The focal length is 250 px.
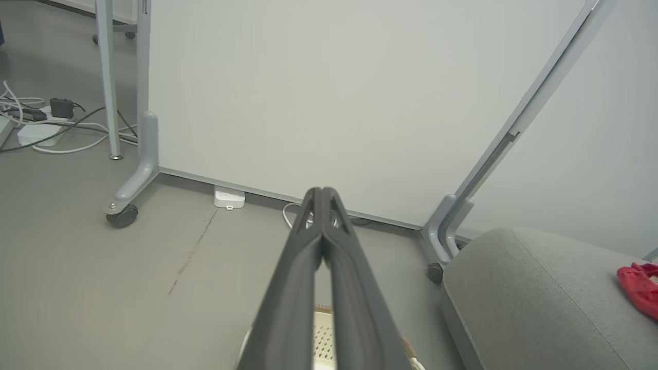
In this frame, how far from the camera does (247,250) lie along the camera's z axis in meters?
0.701

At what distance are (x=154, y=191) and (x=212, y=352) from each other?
51.6 centimetres

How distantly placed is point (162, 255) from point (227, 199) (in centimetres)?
24.7

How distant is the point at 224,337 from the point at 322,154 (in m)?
0.508

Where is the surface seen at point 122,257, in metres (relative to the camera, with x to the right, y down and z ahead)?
(-0.481, 0.188, 0.565)

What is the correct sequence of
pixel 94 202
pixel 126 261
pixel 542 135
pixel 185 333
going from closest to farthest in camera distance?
pixel 185 333
pixel 126 261
pixel 94 202
pixel 542 135

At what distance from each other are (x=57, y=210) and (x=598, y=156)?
1624mm

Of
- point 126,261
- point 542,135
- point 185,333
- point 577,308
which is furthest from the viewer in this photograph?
point 542,135

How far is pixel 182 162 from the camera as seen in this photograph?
2.444ft

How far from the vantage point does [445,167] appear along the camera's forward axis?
808 mm

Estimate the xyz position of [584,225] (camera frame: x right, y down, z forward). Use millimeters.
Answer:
(1046, 204, 991)

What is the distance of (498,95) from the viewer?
27.22 inches

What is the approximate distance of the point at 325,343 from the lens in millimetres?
480

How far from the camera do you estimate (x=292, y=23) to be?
1.882 ft

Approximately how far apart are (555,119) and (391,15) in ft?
1.958

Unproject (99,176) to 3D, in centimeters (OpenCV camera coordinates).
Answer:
(-70.0, 0.0, 73.9)

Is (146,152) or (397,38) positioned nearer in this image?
(397,38)

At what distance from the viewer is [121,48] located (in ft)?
5.732

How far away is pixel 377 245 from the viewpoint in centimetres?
89.3

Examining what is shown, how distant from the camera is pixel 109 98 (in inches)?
28.98

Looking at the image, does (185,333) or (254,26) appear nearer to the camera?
(185,333)

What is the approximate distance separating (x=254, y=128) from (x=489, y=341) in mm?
742
